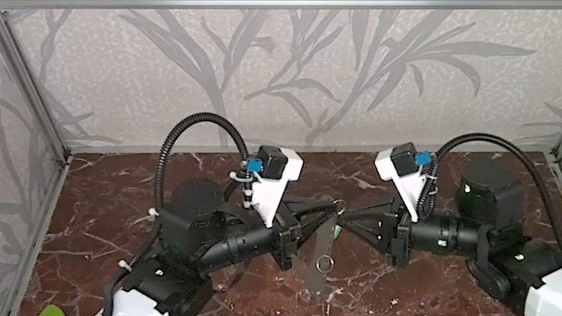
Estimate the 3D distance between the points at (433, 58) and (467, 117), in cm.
19.8
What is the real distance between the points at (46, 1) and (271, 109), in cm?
49.1
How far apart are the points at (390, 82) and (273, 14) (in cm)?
30.1
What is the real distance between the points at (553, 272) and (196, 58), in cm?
79.5
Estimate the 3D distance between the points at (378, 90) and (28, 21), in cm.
72.6
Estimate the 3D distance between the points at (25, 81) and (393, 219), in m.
0.834
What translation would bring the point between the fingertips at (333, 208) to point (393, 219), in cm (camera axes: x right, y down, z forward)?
7.3, 1.3, -3.5
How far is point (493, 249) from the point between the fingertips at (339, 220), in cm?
20.1
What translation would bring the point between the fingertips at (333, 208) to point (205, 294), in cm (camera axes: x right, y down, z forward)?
-15.4, 9.6, -9.7
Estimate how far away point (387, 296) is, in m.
1.004
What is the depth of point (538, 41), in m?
1.068
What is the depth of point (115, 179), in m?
1.189
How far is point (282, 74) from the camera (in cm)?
112.3
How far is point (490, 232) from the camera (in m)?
0.601
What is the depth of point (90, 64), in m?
1.096
